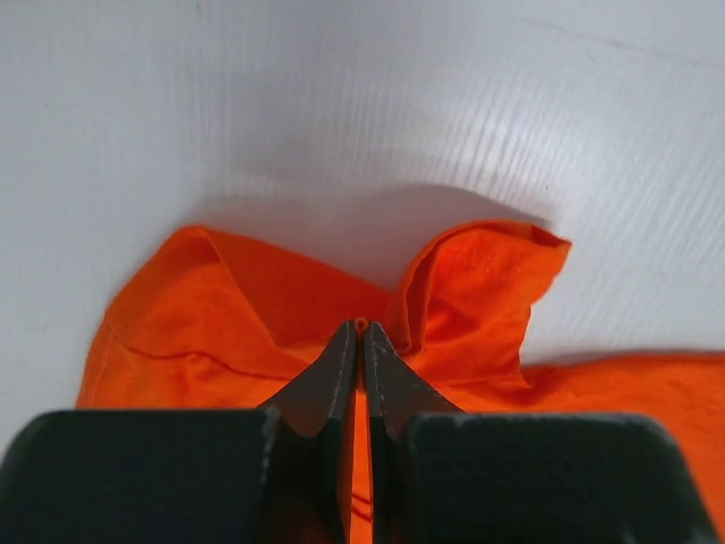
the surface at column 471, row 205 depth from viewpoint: 0.191 m
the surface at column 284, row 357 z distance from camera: 0.219 m
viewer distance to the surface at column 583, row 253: 0.200 m
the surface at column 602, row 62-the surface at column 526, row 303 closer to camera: the surface at column 602, row 62
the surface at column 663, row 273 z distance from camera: 0.203 m
